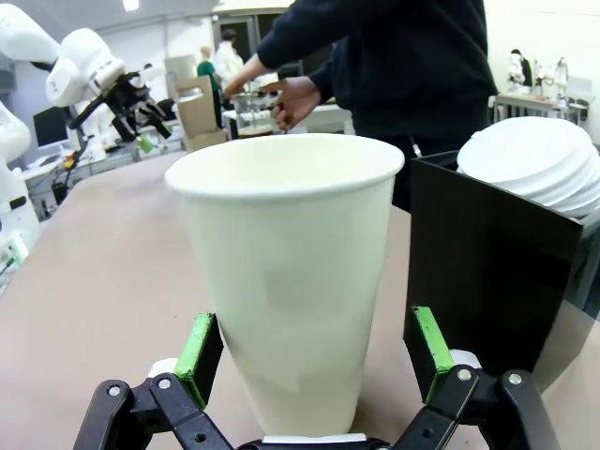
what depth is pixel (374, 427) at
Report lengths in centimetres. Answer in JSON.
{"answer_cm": 18.5}
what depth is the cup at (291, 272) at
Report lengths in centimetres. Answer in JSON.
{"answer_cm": 9.5}
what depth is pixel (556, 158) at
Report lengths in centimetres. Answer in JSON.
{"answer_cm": 12.9}
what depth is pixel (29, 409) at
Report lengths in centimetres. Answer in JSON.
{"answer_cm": 19.5}
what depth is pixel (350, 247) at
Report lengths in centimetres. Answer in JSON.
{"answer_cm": 9.6}
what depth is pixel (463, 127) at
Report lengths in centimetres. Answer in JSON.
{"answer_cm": 52.9}
